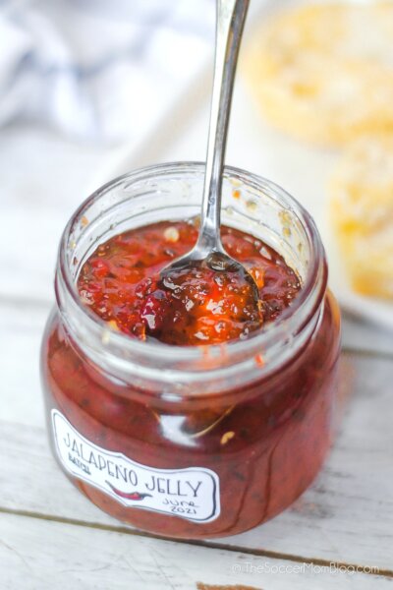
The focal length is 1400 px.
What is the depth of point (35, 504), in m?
0.483
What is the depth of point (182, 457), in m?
0.427
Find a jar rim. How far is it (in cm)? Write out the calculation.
Location: (215, 350)
Edge pixels: (58, 267), (325, 279)
Apparent span = sqrt((325 - 58)^2 + (279 - 267)^2) = 267 px
Physical span: about 8.0 cm
Depth = focal length * physical span / apparent span = 1400 * 8.0 / 267 = 41.9 cm
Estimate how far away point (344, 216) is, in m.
0.554
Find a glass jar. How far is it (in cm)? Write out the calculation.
Location: (193, 396)
Edge pixels: (190, 535), (196, 163)
Apparent span = sqrt((196 - 190)^2 + (535 - 163)^2) = 372 px
Physical span: about 11.6 cm
Depth = focal length * physical span / apparent span = 1400 * 11.6 / 372 = 43.7 cm
